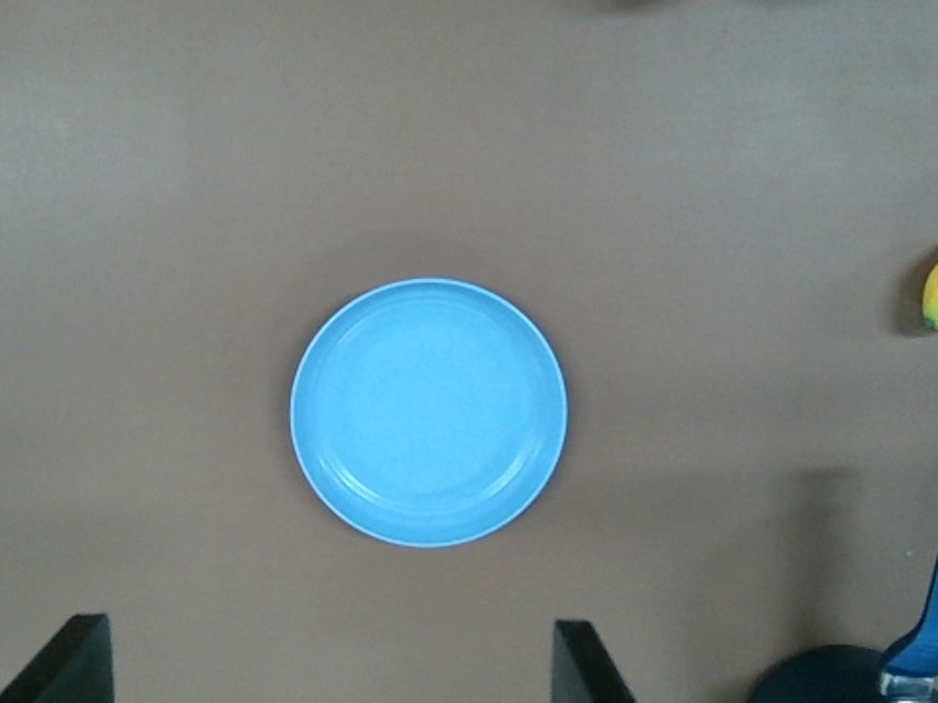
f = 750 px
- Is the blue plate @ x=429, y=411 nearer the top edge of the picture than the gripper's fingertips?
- Yes.
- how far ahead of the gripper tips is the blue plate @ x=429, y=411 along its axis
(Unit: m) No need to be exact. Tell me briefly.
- Roughly 0.39 m ahead of the tips.
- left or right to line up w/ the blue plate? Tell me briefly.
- Right, that's it.
